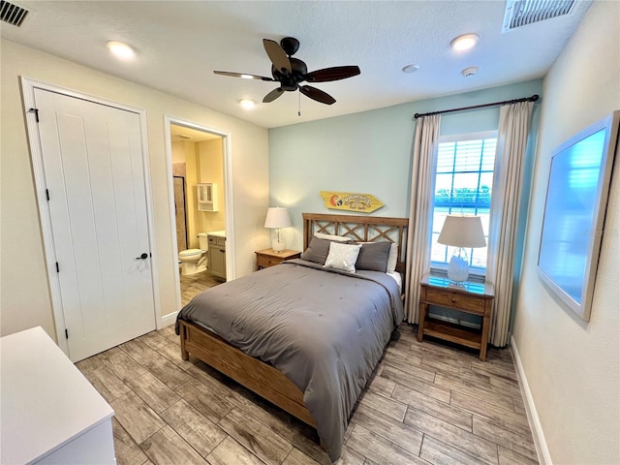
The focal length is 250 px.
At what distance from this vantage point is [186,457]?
156 cm

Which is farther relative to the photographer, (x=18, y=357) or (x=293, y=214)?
(x=293, y=214)

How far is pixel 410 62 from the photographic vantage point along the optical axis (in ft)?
7.06

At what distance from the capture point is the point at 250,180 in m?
4.08

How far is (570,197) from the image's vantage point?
1445mm

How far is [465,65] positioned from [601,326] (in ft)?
7.12

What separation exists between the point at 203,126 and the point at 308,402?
328cm

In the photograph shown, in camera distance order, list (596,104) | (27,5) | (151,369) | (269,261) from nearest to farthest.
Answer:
(596,104)
(27,5)
(151,369)
(269,261)

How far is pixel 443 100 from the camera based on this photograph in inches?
113

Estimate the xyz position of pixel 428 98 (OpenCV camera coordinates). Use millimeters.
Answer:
(1395, -1578, 2941)

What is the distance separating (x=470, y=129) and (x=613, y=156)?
6.38 feet

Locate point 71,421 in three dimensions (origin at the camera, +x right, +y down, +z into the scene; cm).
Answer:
(-100, 80, 105)

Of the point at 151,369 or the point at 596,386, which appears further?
the point at 151,369

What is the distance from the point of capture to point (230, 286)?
2.50 m

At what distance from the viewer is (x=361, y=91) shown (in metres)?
2.76

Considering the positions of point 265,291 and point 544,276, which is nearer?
point 544,276

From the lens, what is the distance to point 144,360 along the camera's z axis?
248cm

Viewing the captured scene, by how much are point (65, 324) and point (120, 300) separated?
0.45m

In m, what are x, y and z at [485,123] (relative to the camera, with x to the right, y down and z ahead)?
(1.89, -1.17, 2.69)

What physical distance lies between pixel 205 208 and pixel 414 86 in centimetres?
431

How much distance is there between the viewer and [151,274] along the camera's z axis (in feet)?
9.58

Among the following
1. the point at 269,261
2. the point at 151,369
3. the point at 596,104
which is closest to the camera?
the point at 596,104

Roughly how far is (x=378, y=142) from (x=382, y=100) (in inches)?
20.1
